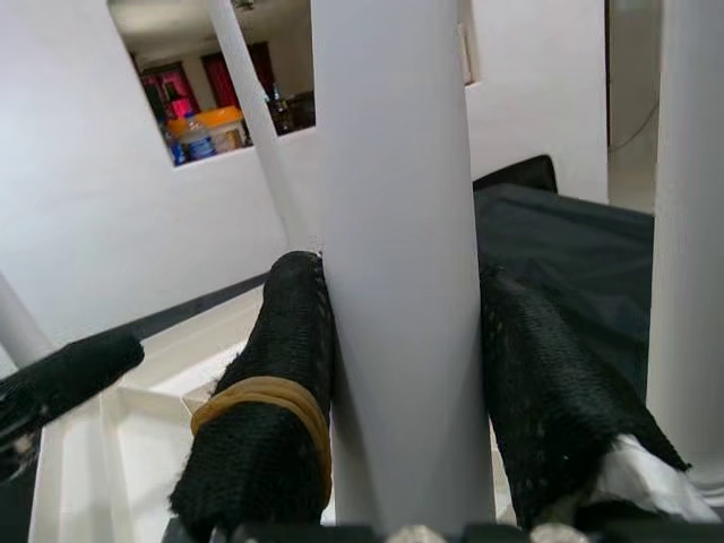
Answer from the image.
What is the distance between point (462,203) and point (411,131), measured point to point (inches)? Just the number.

0.6

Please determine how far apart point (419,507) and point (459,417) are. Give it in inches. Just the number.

0.7

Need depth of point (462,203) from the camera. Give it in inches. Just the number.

3.2

